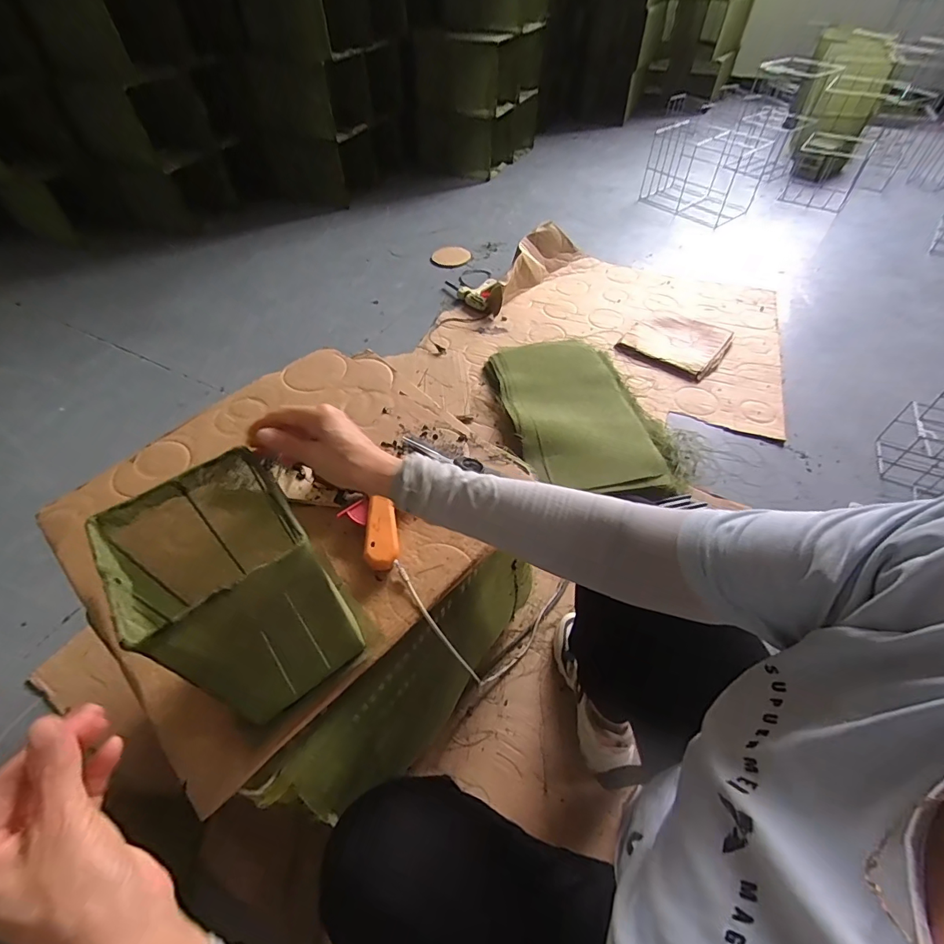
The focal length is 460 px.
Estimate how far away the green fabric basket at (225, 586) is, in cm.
47.5
